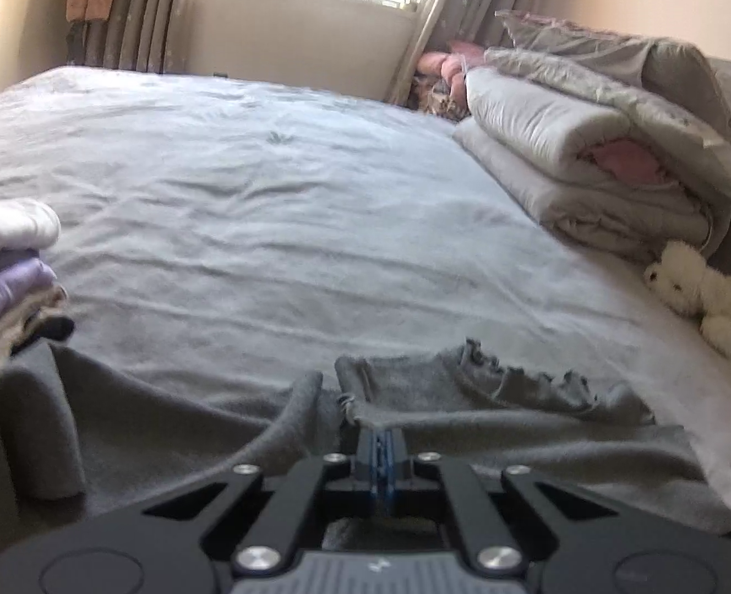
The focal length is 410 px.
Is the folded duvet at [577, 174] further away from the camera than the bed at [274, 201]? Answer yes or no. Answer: yes
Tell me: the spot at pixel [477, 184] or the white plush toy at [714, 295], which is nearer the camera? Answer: white plush toy at [714, 295]
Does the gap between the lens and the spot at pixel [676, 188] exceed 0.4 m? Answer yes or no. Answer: yes
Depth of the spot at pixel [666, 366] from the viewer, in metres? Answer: 0.38
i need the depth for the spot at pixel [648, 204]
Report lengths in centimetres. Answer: 60
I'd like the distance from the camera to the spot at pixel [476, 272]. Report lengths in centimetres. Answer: 41
